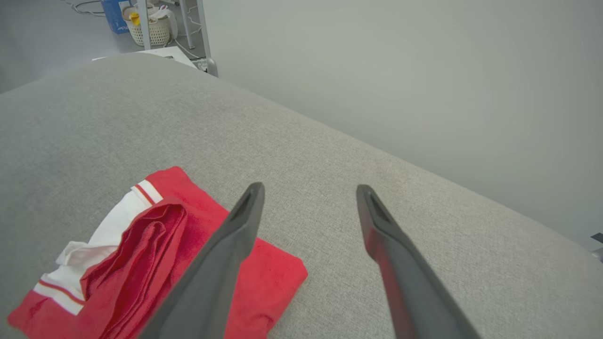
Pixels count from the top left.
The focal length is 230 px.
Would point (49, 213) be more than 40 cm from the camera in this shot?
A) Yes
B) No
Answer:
B
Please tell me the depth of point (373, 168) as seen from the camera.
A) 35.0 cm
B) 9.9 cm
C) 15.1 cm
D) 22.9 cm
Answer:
A
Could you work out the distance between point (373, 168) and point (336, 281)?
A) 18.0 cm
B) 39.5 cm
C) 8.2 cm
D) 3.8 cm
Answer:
A
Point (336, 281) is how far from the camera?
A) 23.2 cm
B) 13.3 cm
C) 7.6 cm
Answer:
A
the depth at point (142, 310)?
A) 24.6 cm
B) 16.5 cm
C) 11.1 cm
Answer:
B
